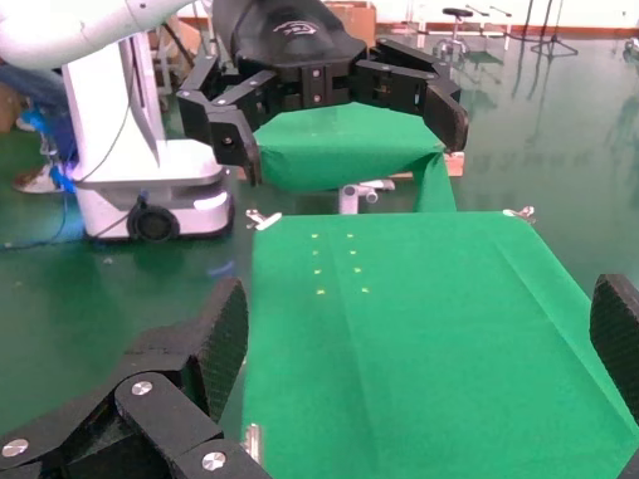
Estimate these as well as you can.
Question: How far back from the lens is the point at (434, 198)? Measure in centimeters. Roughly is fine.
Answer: 152 centimeters

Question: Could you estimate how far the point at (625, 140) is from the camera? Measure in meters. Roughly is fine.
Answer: 2.83 meters

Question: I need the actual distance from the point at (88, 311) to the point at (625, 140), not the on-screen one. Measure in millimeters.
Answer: 2707 millimeters

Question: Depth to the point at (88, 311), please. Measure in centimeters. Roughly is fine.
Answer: 174 centimeters

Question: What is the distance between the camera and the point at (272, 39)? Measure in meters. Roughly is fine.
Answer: 0.31 meters

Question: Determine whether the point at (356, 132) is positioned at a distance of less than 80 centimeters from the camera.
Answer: no

